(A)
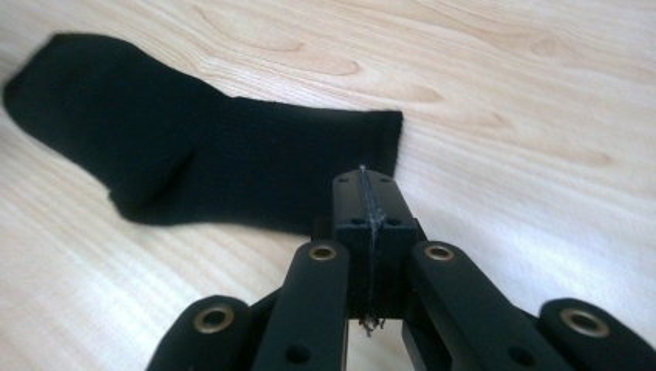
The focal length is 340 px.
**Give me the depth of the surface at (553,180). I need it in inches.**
6.2 inches.

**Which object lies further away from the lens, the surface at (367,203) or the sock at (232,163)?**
The sock at (232,163).

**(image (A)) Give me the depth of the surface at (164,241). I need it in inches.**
6.8 inches.

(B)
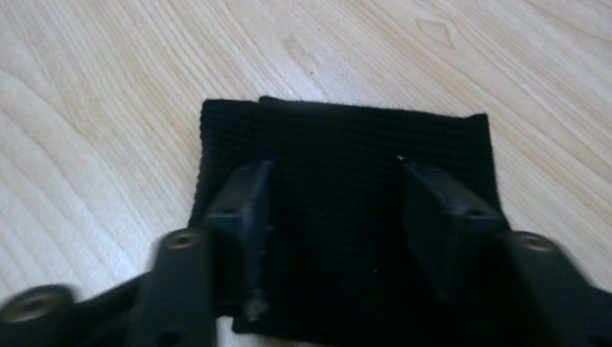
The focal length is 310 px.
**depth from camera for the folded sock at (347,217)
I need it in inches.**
3.8 inches.

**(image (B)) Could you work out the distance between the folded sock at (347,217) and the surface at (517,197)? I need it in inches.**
2.8 inches.

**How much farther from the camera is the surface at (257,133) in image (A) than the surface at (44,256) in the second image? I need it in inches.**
3.1 inches.

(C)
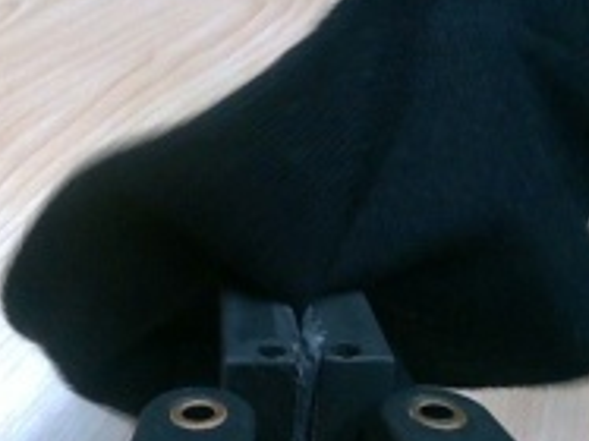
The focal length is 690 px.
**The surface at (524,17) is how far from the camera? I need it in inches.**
4.6 inches.

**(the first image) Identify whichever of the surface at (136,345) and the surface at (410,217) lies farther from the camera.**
The surface at (136,345).

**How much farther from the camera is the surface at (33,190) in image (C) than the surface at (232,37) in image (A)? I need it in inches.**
1.6 inches.

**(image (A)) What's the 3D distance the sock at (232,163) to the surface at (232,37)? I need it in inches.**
4.0 inches.

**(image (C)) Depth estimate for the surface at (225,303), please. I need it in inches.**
3.7 inches.

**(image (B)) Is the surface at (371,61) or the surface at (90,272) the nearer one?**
The surface at (90,272).

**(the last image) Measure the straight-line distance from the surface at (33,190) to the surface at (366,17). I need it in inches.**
8.1 inches.

